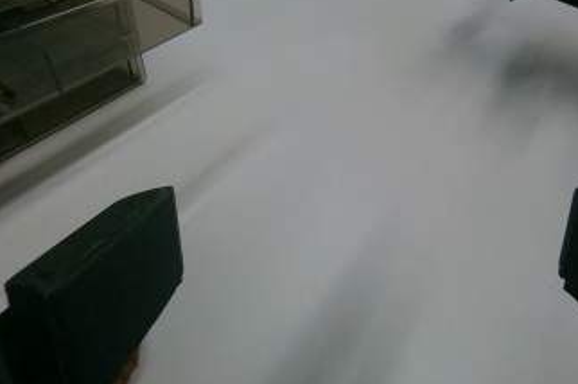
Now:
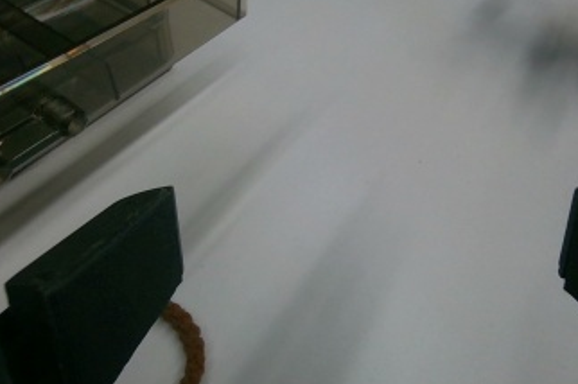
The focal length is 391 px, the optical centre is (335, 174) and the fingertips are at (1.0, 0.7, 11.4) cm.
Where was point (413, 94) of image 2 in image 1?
[381, 107]
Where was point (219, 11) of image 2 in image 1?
[174, 19]
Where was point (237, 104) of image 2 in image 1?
[203, 116]
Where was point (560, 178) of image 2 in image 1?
[536, 188]
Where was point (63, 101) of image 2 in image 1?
out of view
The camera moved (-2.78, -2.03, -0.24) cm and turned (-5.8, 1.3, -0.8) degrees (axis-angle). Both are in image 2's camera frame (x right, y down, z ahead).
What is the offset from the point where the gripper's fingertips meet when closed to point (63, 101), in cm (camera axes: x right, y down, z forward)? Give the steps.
Match in image 1: out of view, so can't triangulate
Depth by eye: about 12.0 cm
Right of the camera: about -8.5 cm
Down from the camera: about -2.3 cm
From the fingertips = (right, down, depth) - fingertips = (-8.5, -2.3, 12.0) - (1.0, 0.7, 11.4) = (-9.5, -3.0, 0.6) cm
Between the fingers? no
